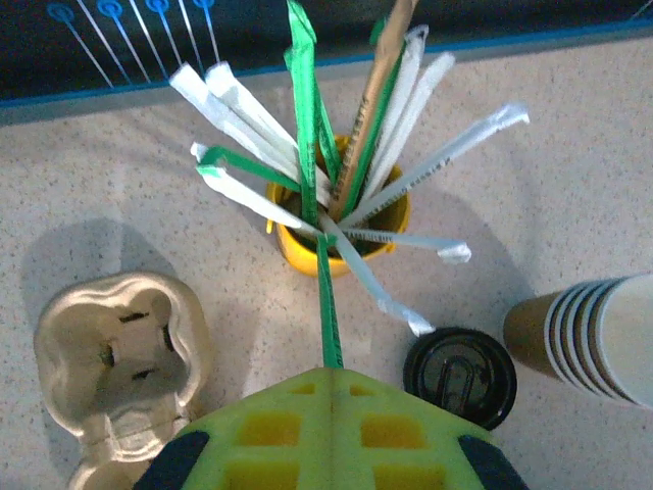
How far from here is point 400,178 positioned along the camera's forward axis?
0.913ft

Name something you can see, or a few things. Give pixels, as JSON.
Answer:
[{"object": "green wrapped straw", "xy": [327, 296]}, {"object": "yellow cup", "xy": [291, 255]}]

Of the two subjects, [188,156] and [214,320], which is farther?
[188,156]

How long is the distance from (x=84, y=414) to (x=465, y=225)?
0.36 metres

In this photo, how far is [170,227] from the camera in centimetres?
37.3

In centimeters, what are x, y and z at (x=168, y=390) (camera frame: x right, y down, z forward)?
(-11.3, 10.4, 28.2)

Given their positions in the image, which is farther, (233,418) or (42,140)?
(42,140)

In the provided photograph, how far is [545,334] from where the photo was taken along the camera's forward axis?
0.30 metres

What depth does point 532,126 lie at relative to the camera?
0.43 meters

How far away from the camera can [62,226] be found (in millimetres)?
363

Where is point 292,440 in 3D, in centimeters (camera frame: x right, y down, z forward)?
(-0.6, 3.5, 7.1)

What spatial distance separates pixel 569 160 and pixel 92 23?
0.48 meters

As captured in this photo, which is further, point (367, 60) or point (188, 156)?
point (367, 60)

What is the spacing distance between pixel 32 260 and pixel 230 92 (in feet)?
0.92

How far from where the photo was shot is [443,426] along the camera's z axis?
2.56 inches

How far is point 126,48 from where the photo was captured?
0.36m

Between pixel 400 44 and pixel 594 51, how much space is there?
382mm

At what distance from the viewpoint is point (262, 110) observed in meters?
0.23
